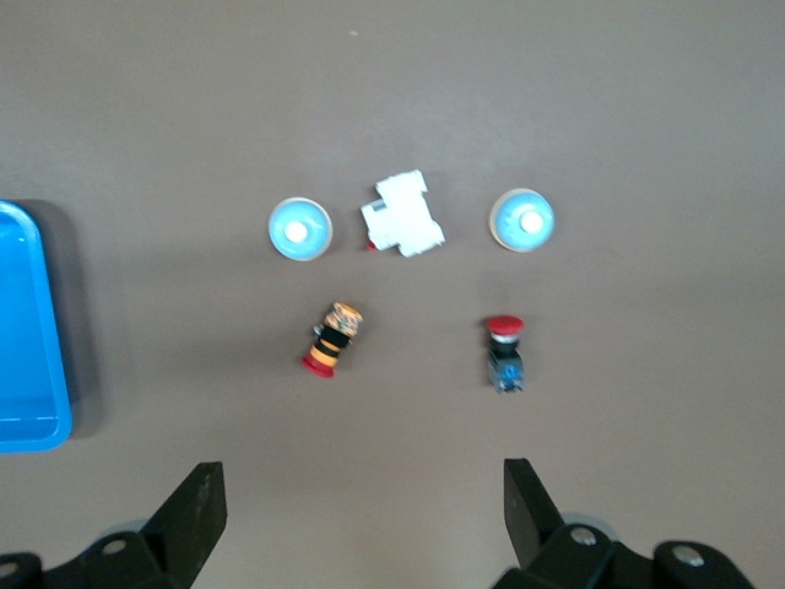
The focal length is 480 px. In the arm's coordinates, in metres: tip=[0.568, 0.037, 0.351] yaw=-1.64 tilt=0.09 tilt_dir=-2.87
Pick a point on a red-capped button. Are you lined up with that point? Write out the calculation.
Red-capped button: pixel (503, 324)
Where the gripper would land: (372, 285)
Offset right in the picture ≈ 0.139 m
Offset up in the picture ≈ -0.040 m
Picture right, in the arm's axes = (cos(yaw), sin(yaw)) = (cos(-1.64), sin(-1.64)) = (-0.069, -0.998)
Picture up, in the arm's axes = (-sin(yaw), cos(yaw)) = (0.998, -0.069)
Move = offset right * picture right + offset up * picture up = 0.139 * (-0.069, -0.998) + (-0.040) * (0.998, -0.069) = (-0.050, -0.136) m
Goal = tip + move = (0.568, 0.037) + (-0.050, -0.136) = (0.518, -0.099) m
Length of the move = sqrt((-0.050)^2 + (-0.136)^2) = 0.145 m
Lined up (within 0.02 m)? 0.145 >= 0.02, so no
